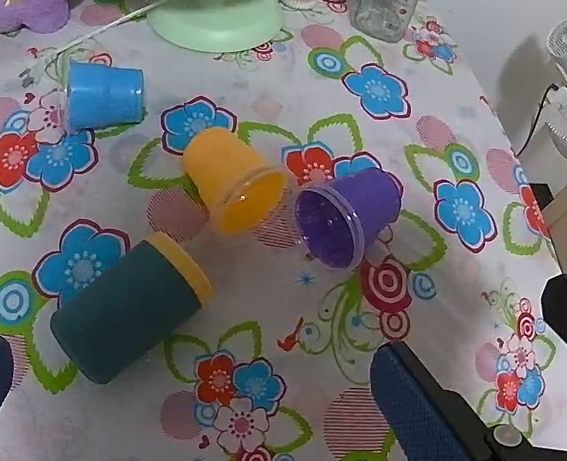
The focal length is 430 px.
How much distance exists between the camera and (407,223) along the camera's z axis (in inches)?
16.01

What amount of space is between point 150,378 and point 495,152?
453 millimetres

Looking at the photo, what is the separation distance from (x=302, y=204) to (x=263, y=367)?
5.39 inches

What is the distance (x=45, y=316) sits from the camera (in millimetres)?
302

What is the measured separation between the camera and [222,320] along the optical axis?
33.3 centimetres

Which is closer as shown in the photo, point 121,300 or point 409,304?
point 121,300

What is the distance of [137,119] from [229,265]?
0.172 meters

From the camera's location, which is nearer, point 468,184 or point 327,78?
point 468,184

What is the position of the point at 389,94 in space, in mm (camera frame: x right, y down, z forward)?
(131, -157, 487)

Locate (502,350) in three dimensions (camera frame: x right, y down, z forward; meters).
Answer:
(0.215, 0.113, 0.366)

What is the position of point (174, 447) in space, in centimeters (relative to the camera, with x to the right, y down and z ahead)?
(-7.2, 16.0, 28.0)

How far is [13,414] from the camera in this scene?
0.261 meters

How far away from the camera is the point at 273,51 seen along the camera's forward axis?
48.7cm

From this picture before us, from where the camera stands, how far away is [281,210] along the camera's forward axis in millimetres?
388

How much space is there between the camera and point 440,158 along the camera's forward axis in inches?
17.92

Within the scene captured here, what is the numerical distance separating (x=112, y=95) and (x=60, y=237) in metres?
0.139

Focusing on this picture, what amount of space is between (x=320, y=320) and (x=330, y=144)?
18.1 cm

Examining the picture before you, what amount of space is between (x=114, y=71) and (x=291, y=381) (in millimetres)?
315

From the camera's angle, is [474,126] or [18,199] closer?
[18,199]

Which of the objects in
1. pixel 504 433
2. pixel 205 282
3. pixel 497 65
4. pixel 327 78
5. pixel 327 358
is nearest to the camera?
pixel 504 433

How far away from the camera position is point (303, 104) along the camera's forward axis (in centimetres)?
45.3

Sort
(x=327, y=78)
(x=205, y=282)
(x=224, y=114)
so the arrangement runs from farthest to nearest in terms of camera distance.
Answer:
(x=327, y=78), (x=224, y=114), (x=205, y=282)

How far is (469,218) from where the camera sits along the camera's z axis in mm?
426
